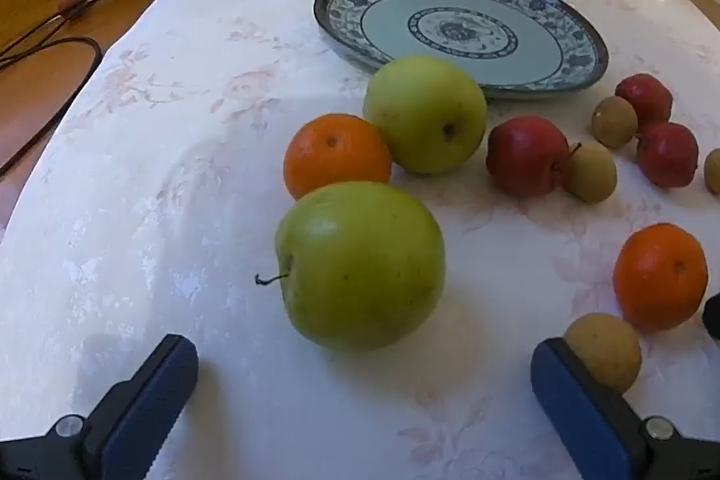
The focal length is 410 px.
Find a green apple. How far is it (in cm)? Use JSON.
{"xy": [424, 106], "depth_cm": 13.2}
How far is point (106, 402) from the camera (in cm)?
7.1
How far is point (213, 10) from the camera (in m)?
0.25
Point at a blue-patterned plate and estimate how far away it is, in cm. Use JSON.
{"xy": [523, 43], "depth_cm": 21.3}
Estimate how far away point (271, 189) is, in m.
0.15
